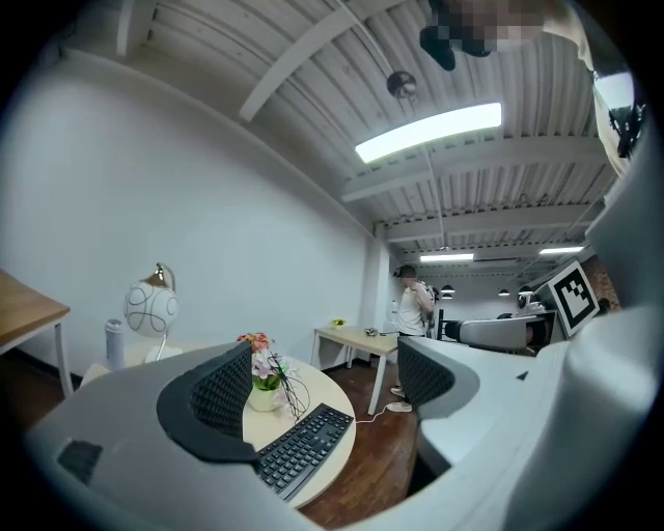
the surface at (291, 195) distance from viewpoint: 1.74 m
the surface at (278, 307) / the surface at (291, 195) distance: 1.30 m
distant one of the surface at (472, 198), the surface at (252, 267): The surface at (472, 198)
the surface at (327, 348)–the surface at (206, 195) distance: 2.39 m
farther from viewpoint the surface at (327, 348) vs the surface at (278, 307): The surface at (327, 348)
camera depth of the surface at (310, 242): 1.98 m
camera depth of the surface at (206, 195): 1.05 m
